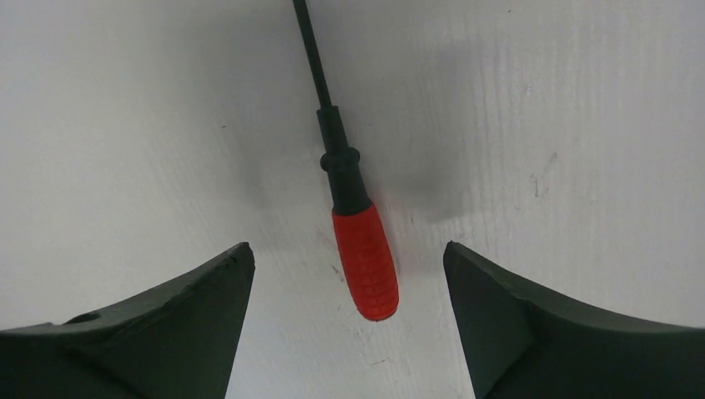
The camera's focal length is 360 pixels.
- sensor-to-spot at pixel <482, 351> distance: 10.5 centimetres
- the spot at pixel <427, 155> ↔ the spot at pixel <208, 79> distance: 9.3 centimetres
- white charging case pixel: Not in this picture
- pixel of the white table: <125, 125>
